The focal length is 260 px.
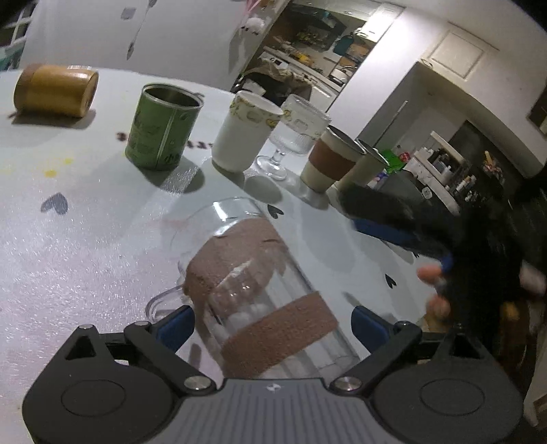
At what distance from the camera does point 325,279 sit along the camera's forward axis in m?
0.28

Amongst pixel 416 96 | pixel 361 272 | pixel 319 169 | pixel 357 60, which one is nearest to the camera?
pixel 361 272

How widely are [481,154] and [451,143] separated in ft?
0.89

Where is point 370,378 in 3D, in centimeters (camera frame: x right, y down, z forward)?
(2.8, 3.6, 6.1)

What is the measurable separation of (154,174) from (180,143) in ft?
0.14

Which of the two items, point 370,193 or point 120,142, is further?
point 120,142

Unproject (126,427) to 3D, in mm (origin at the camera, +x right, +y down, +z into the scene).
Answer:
(-33, 40, 40)

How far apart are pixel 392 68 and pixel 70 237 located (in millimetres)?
2051

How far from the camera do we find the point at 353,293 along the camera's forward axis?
0.28 m

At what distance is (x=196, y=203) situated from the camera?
0.819 ft

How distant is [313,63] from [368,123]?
4.976ft

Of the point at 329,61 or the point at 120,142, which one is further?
the point at 329,61

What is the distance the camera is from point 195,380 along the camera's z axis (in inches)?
2.42

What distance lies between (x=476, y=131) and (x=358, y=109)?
37.75 inches

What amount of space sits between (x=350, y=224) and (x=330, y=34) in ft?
10.15

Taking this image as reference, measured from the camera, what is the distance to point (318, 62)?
2.35m

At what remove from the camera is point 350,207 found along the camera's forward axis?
5.41 inches

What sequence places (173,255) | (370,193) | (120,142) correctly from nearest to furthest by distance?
(370,193), (173,255), (120,142)

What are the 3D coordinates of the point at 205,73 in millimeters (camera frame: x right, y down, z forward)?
(-315, -826, 960)

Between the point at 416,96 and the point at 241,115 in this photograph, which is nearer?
the point at 241,115

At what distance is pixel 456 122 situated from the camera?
1421 mm

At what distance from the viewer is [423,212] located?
11.7 cm

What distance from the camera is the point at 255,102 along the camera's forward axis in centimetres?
25.4
